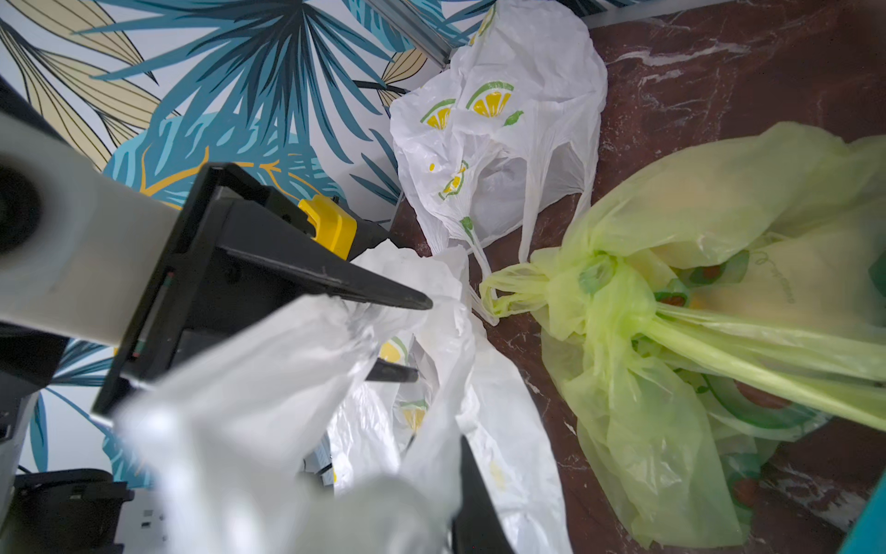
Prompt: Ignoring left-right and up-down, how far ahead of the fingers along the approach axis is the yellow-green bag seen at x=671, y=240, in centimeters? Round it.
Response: 11 cm along the approach axis.

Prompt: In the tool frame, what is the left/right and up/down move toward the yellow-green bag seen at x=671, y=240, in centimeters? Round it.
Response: The gripper should go 14 cm to the right and 2 cm up.

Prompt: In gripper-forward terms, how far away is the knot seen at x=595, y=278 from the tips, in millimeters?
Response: 114 mm ahead.

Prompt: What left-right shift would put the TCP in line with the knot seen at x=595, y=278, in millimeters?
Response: Around 101 mm to the right.

